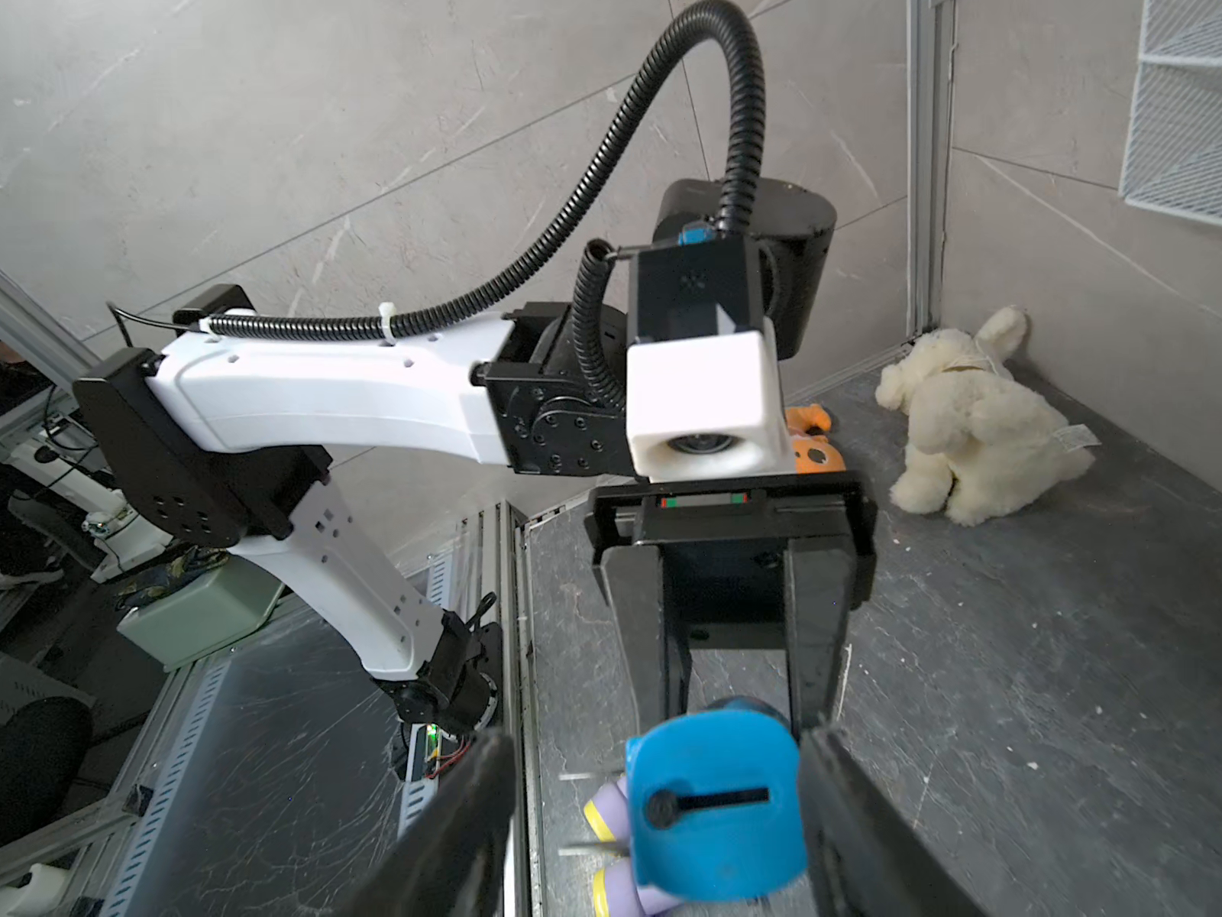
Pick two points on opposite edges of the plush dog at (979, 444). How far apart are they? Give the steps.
True size ≈ 21.0 cm
Edge pixels: (921, 337), (1015, 510)
Size in the image = √((1015 − 921)² + (510 − 337)²) = 197 px
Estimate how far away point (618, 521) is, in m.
0.19
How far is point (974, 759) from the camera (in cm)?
40.5
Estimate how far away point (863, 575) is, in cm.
18.0
